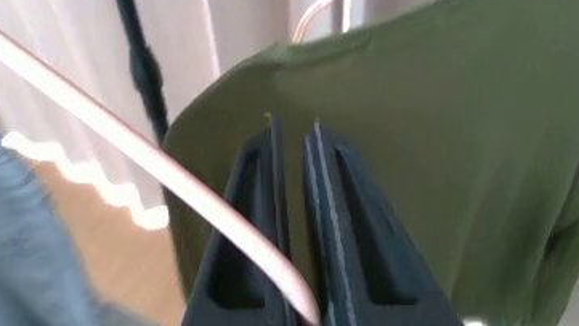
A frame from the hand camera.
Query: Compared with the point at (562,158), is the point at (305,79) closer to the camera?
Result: Yes
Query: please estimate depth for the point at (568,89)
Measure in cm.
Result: 42.6 centimetres
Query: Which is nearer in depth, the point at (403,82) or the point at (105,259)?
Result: The point at (403,82)
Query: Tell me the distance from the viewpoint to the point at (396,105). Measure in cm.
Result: 37.1 centimetres
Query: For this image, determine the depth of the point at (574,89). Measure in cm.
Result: 42.8 centimetres
